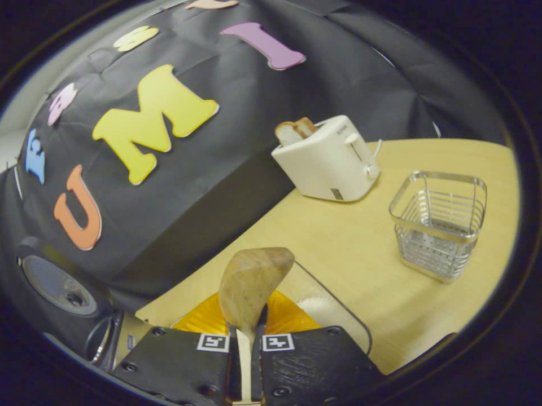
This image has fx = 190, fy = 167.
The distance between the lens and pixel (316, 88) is 46.9 cm.
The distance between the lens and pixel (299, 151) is 36.8 cm.
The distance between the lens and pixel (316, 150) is 32.7 cm.
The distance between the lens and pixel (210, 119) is 43.6 cm.
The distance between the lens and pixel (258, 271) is 8.3 cm.
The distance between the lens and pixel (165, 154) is 43.9 cm.
